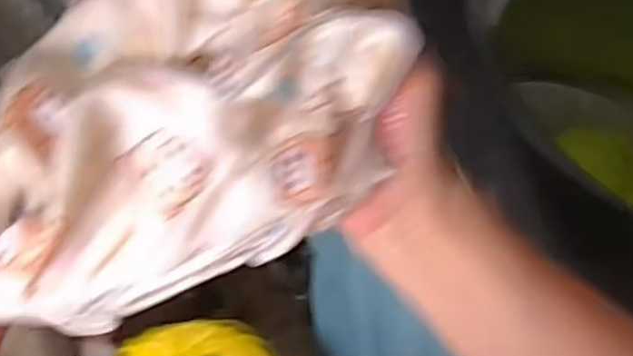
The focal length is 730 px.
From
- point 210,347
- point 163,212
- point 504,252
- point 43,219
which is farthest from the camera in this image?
point 210,347

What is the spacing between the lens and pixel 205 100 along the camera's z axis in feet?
0.803

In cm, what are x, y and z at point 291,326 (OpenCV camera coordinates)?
(-4.6, 27.0, 132.7)

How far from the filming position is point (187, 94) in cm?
24.4

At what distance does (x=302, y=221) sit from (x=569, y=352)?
129 millimetres

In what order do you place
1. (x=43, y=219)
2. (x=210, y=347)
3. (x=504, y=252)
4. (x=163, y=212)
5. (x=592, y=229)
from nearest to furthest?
(x=43, y=219), (x=163, y=212), (x=504, y=252), (x=592, y=229), (x=210, y=347)

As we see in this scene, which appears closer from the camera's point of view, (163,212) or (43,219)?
(43,219)

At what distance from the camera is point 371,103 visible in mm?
270

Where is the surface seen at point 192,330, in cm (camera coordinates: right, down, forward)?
(-18.3, 22.4, 106.9)

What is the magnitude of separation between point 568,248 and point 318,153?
371 mm

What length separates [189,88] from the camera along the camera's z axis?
243mm

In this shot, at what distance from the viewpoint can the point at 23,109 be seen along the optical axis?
255mm

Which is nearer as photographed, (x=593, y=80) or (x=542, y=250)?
(x=542, y=250)

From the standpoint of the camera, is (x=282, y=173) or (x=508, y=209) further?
(x=508, y=209)

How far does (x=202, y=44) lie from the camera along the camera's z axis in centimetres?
25.2

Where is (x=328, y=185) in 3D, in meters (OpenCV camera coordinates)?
(0.004, 0.003, 0.276)

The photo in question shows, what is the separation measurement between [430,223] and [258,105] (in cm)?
10.8

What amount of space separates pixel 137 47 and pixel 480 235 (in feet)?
0.545

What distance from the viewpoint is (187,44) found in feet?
0.822

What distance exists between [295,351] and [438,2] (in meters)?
0.864

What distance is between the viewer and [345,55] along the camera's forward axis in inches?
9.76

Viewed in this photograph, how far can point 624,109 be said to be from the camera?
3.742ft

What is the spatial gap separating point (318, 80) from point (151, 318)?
3.379ft
